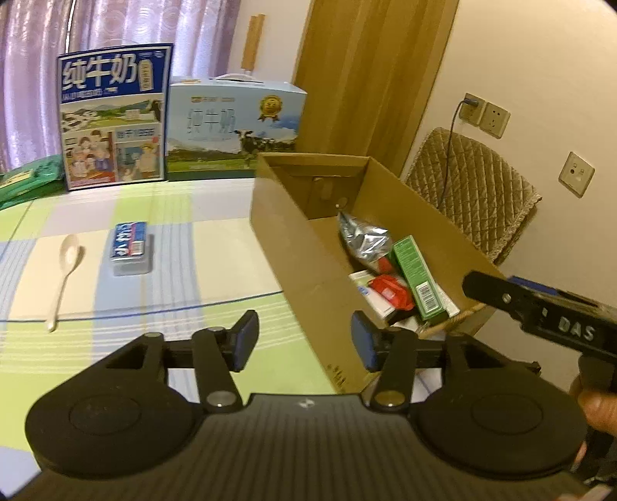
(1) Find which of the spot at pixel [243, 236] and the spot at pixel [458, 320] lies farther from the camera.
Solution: the spot at pixel [243, 236]
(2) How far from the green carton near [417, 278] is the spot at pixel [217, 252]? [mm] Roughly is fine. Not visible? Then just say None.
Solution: approximately 282 millimeters
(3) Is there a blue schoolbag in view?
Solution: no
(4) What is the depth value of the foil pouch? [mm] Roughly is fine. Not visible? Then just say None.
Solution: approximately 433 millimeters
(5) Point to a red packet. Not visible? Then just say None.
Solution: [390, 291]
